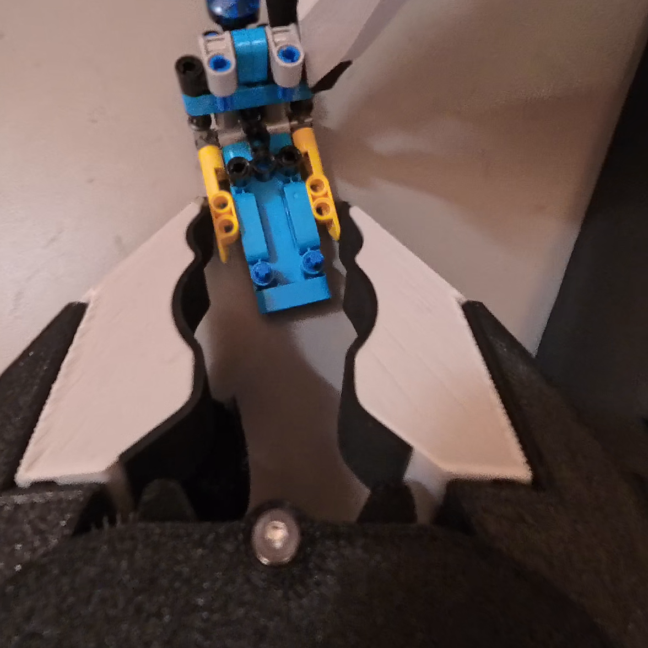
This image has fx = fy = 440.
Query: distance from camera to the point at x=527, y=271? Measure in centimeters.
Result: 16.1 cm
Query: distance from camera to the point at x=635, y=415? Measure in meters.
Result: 0.138 m
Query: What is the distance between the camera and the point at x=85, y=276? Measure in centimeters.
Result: 13.9 cm
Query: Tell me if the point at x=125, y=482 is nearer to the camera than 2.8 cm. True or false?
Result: False
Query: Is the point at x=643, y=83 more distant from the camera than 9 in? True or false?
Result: False
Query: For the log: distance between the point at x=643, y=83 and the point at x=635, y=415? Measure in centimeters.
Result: 12.1 cm
